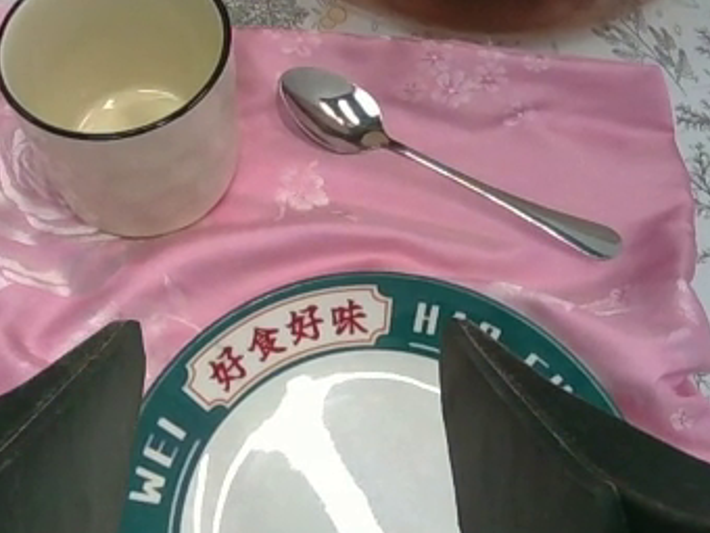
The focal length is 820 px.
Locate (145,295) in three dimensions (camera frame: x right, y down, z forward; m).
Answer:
(-0.086, 0.012, 0.332)

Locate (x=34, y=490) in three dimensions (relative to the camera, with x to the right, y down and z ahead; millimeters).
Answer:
(-34, 24, 87)

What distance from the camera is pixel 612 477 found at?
8.1 centimetres

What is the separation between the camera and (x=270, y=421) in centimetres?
32.0

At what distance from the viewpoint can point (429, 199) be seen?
373 millimetres

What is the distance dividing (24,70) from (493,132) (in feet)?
0.69

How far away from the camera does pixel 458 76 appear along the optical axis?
380 mm

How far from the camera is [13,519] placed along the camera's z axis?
8.0cm

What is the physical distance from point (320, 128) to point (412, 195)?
0.05m

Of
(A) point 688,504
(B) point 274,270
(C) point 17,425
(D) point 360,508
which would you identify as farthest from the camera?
(B) point 274,270

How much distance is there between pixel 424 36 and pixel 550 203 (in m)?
0.11

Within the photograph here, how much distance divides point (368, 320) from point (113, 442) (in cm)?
21.5

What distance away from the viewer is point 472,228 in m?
0.37

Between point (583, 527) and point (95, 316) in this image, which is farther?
point (95, 316)

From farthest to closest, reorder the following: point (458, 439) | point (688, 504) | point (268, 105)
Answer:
point (268, 105)
point (458, 439)
point (688, 504)

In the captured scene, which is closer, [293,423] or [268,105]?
[293,423]

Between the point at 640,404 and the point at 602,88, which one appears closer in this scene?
the point at 640,404

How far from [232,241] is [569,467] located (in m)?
0.27

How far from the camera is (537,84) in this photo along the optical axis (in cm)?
38.2

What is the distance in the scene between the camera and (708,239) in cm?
38.1

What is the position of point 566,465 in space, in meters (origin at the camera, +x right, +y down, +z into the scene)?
(0.021, 0.020, 0.084)

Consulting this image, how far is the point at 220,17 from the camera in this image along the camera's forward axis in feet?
1.00

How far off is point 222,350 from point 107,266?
0.07 meters
